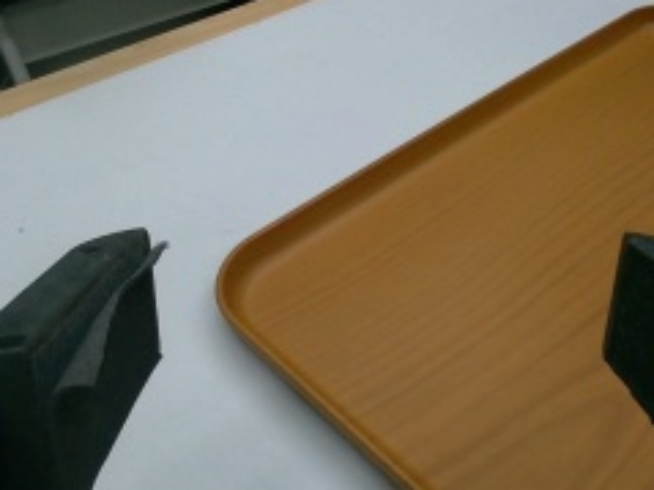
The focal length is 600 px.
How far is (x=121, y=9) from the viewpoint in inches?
60.91

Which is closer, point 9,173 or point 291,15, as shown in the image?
point 9,173

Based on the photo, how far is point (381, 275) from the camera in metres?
0.242

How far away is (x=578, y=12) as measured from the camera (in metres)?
0.439

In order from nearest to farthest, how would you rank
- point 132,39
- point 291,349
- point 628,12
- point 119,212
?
point 291,349 < point 119,212 < point 628,12 < point 132,39

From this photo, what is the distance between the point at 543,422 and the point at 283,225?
0.421ft

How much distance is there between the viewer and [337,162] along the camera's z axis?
312mm

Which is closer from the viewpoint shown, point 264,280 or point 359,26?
point 264,280

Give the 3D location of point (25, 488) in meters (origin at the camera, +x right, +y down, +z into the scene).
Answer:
(-0.035, 0.028, 0.068)

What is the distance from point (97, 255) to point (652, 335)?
3.32 inches

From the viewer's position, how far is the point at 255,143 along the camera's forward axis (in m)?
0.334

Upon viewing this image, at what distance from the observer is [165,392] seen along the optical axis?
0.210 meters

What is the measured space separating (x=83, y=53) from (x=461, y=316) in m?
1.601

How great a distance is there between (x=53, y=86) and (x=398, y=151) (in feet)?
0.993

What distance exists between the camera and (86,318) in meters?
0.075

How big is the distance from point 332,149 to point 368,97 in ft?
0.200

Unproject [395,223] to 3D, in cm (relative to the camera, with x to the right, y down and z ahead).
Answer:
(3.0, -1.0, 26.6)

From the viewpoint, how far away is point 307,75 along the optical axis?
1.295 feet

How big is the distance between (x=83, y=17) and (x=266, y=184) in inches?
57.66

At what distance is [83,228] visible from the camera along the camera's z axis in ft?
0.940

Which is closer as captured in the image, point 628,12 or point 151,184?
point 151,184

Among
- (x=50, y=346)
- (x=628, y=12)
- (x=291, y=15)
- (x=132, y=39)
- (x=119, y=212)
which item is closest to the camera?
(x=50, y=346)

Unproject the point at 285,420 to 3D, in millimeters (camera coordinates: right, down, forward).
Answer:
(-14, 58, 198)
